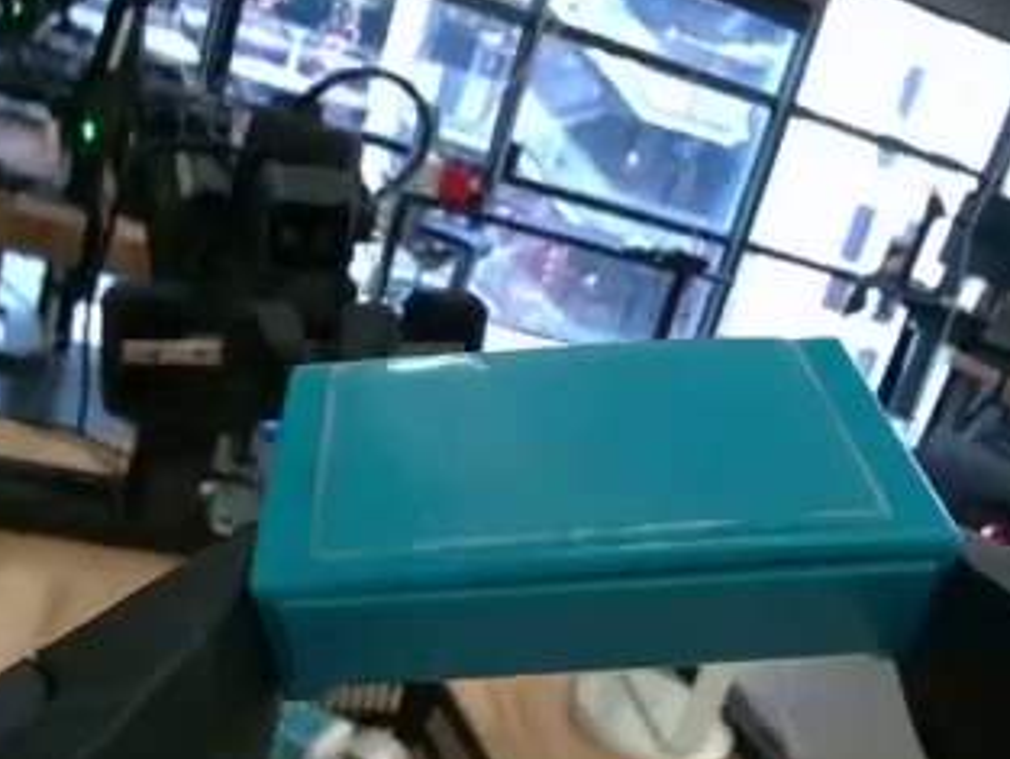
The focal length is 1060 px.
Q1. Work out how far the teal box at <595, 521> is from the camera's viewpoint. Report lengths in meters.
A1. 0.095 meters

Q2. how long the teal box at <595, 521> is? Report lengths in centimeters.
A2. 6.2 centimeters

